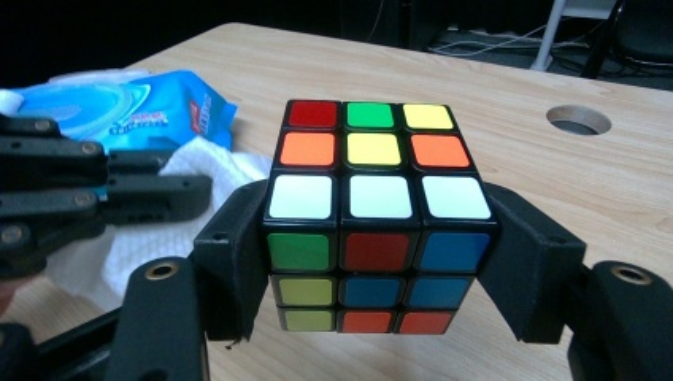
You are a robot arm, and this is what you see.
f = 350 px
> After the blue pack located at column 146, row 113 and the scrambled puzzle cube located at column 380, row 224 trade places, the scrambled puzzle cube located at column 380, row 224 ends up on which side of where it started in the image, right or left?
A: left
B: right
A
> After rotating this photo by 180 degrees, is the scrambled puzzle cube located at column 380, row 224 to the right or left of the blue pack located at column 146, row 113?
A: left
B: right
A
